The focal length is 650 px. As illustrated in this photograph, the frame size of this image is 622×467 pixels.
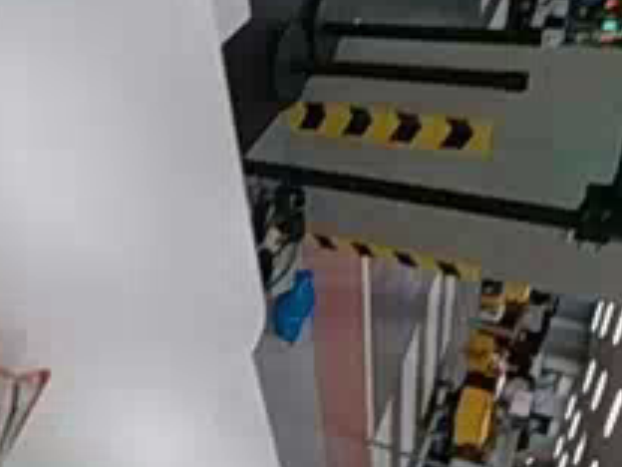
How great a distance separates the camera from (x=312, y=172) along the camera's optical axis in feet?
5.887

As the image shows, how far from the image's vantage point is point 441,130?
2.459 m

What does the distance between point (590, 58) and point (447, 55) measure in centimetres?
60.0

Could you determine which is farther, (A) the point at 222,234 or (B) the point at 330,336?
(B) the point at 330,336

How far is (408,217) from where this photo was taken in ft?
8.989

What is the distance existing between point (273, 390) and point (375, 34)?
68.24 inches

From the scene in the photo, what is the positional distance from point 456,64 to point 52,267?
2.821 m

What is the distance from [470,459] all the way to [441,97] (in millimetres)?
7623

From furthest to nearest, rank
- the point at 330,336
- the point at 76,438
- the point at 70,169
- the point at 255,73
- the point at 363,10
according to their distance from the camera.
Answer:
the point at 330,336 → the point at 363,10 → the point at 255,73 → the point at 76,438 → the point at 70,169

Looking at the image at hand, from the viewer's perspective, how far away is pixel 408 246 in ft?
9.292

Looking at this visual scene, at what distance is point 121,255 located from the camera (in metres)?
0.526

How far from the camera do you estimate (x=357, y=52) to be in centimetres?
316.5

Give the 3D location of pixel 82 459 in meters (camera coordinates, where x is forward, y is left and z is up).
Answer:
(0.529, 0.192, -0.191)

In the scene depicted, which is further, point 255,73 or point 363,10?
point 363,10

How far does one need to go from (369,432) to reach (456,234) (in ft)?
10.011

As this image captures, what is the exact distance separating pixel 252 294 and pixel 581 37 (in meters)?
11.295

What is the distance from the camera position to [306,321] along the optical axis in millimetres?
3363

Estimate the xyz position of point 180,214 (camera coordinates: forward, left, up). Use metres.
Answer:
(0.601, 0.123, 0.018)

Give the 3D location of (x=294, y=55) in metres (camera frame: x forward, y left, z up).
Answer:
(2.542, 0.070, 0.699)

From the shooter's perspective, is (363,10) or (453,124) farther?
(363,10)

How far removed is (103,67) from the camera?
46.0 centimetres

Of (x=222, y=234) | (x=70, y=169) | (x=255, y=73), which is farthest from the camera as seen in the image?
(x=255, y=73)

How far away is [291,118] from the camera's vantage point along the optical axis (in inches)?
104.67
